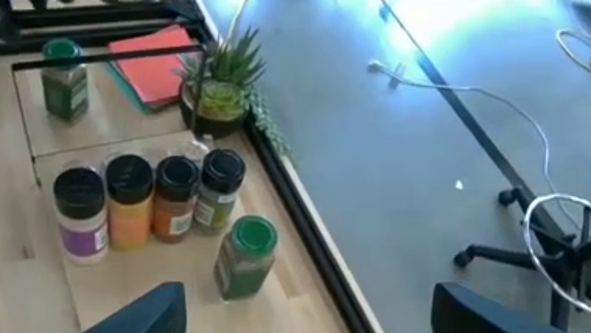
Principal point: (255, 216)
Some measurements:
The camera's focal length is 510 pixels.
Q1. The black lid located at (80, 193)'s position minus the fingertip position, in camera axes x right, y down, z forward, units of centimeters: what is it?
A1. [-17.7, -3.9, 34.3]

